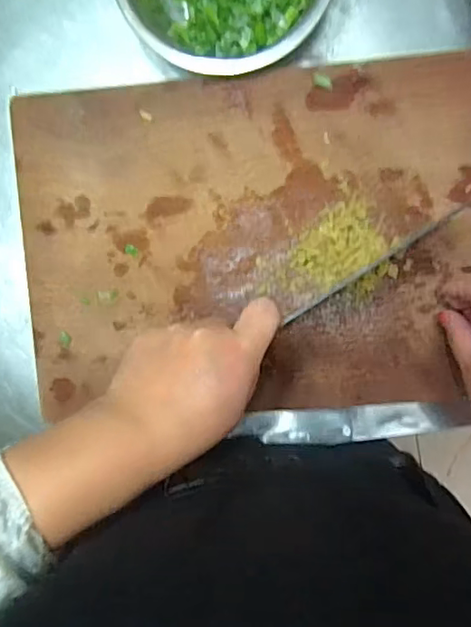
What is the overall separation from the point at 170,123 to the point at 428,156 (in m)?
0.208

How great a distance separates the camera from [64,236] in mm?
478

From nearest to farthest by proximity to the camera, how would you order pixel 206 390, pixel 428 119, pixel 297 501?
pixel 206 390
pixel 297 501
pixel 428 119

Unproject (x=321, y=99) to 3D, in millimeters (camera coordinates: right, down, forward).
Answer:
(68, -169, 454)

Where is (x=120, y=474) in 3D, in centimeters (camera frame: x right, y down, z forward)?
(-6.3, 8.9, 31.1)

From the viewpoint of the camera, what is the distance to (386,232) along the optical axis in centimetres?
45.4

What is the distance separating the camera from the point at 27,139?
47.4cm

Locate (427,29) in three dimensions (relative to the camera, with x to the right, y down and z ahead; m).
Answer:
(0.155, -0.230, 0.464)

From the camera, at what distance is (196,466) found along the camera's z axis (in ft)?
1.193

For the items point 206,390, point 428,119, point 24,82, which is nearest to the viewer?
point 206,390

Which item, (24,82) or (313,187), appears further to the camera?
(24,82)

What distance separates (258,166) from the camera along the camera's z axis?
46.3cm

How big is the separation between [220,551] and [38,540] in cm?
10.8

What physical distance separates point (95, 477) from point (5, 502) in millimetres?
47

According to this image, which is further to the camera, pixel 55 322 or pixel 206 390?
pixel 55 322

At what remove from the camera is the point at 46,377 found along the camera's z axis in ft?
1.597

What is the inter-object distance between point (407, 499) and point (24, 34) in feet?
1.606

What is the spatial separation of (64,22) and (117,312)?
0.257 m

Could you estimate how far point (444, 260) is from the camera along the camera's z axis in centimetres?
45.2

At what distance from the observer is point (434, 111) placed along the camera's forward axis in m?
0.448

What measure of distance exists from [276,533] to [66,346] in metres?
0.241

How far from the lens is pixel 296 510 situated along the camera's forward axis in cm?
36.2

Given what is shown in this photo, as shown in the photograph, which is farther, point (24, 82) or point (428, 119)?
point (24, 82)
